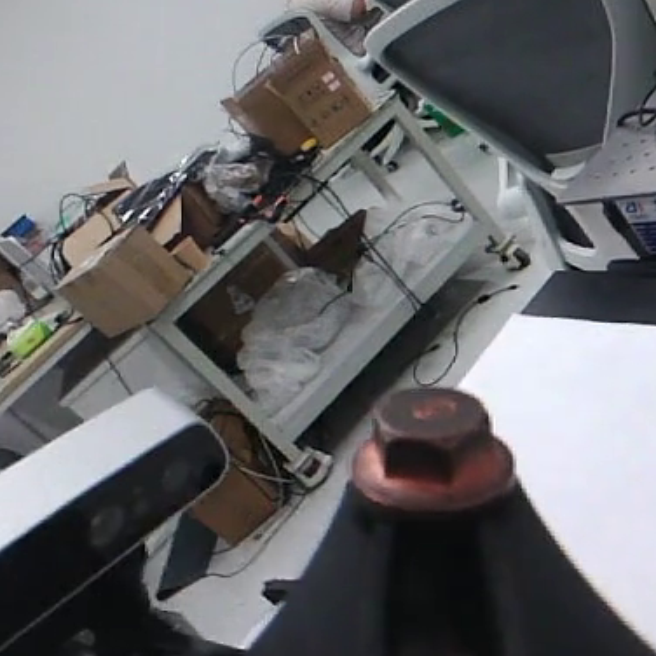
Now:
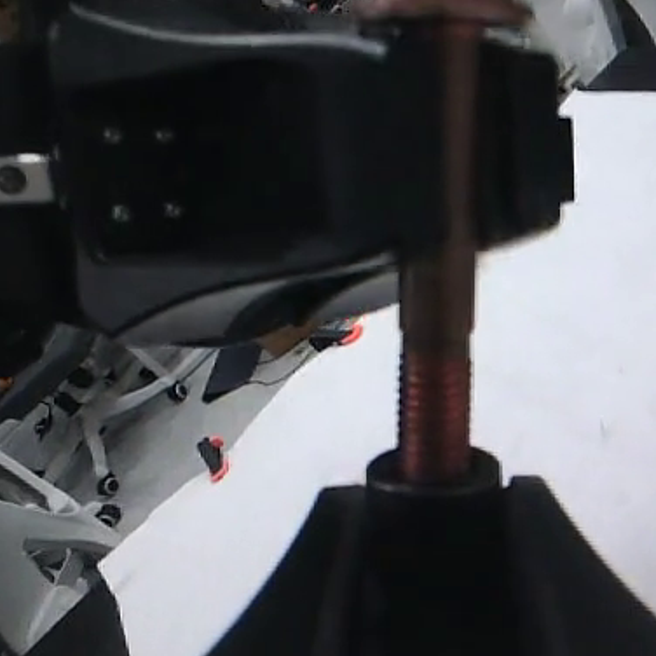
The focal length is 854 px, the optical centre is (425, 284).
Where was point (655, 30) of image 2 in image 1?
[588, 230]
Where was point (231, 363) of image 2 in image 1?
[181, 560]
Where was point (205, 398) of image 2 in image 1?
[159, 596]
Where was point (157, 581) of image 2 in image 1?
out of view
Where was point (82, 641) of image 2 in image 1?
out of view
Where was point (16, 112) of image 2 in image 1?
moved
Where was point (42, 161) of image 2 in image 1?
moved
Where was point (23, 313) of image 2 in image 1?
moved
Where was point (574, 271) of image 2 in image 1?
hidden
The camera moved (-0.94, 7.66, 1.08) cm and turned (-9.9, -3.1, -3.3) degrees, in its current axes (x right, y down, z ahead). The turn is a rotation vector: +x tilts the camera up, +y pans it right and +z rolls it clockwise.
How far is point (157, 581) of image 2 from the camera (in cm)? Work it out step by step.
Match in image 1: out of view, so can't triangulate
Depth by eye ~ 65.0 cm
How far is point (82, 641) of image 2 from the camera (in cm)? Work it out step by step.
Match in image 1: out of view, so can't triangulate
Depth by eye ~ 65.6 cm
